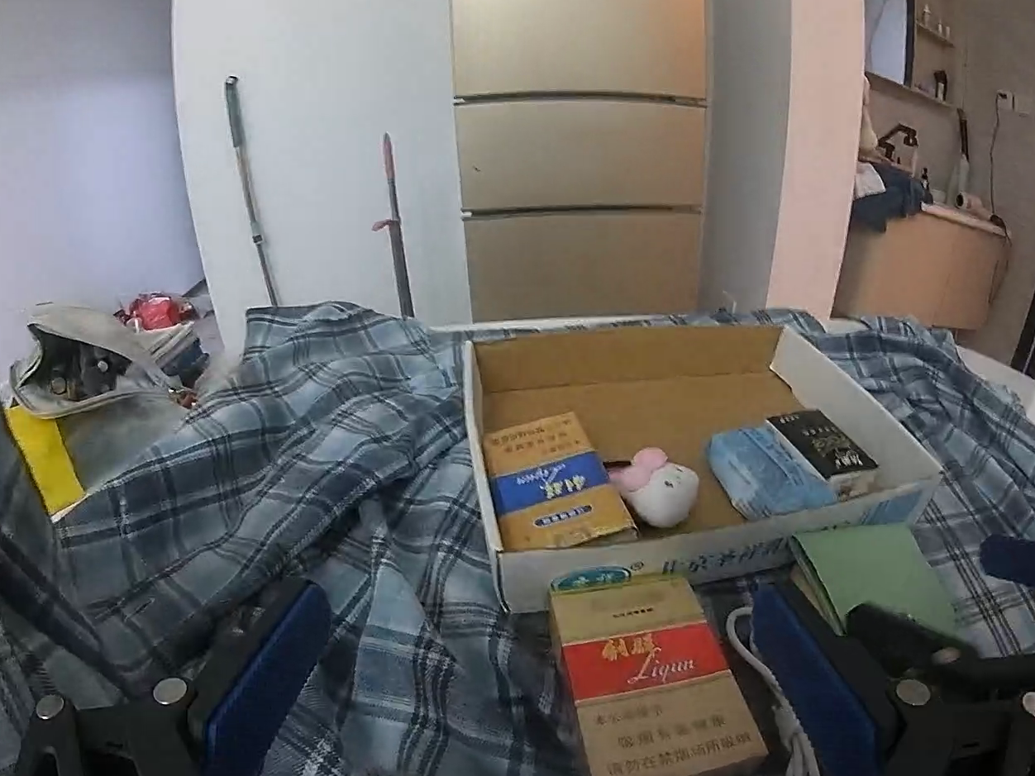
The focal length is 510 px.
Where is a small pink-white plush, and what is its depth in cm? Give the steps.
Location: (660, 490)
Edge pixels: (636, 453), (683, 520)
Size in pixels = sqrt((683 - 636)^2 + (520 - 453)^2) = 82 px
Physical size ≈ 4.0 cm
Depth = focal length * physical size / size in pixels = 510 * 4.0 / 82 = 24.9 cm
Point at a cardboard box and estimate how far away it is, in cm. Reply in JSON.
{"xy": [669, 386], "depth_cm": 35.1}
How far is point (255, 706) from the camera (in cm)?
6.8
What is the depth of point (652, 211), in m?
1.002
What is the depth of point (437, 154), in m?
1.313
